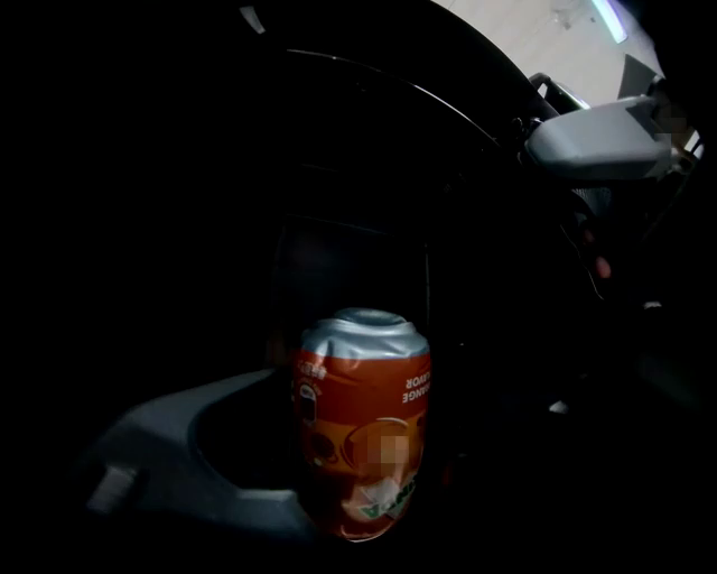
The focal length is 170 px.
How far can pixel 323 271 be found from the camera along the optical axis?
26.3 centimetres

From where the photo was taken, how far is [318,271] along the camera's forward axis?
261 millimetres

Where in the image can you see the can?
[361, 432]

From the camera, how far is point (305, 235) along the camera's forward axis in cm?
26.4

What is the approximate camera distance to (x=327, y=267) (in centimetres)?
26.6
